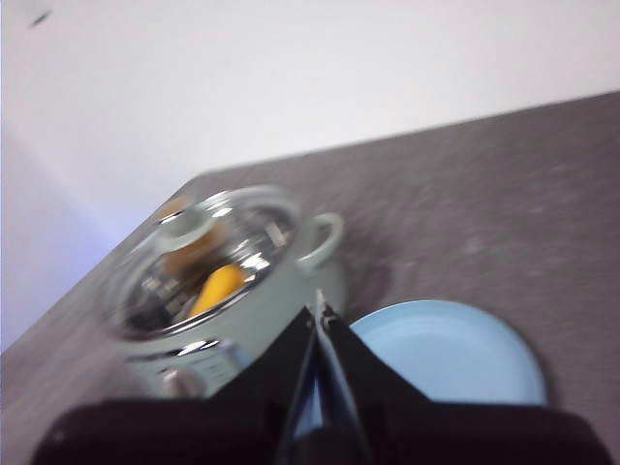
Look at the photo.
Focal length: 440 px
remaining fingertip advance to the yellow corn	32.4 cm.
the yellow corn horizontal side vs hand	Left.
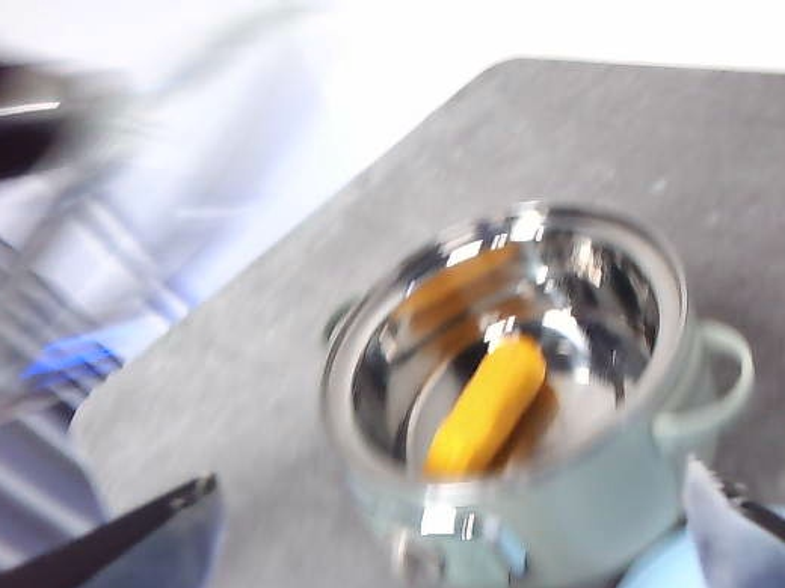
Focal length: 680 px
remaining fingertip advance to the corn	29.4 cm.
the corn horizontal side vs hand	Right.
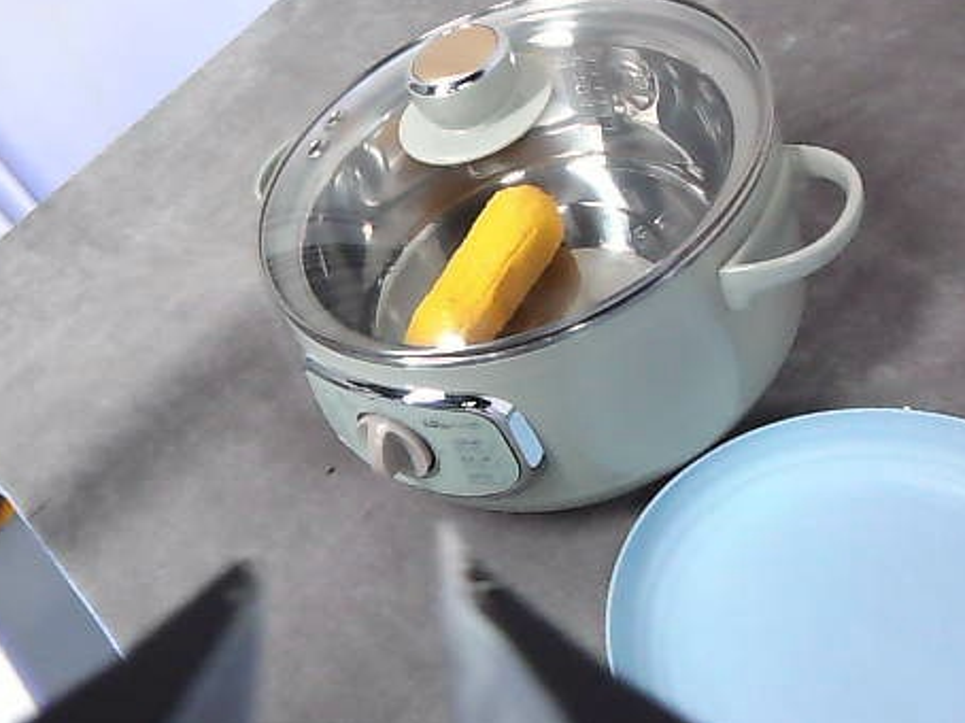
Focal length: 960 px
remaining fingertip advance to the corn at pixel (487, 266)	34.7 cm.
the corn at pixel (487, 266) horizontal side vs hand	Right.
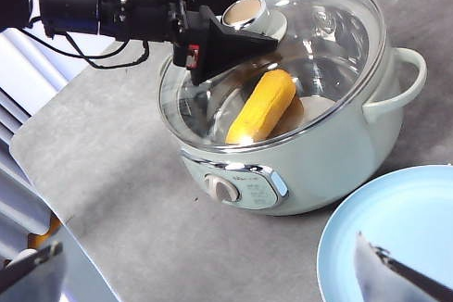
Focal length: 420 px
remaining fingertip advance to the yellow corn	34.3 cm.
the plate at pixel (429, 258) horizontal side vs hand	Right.
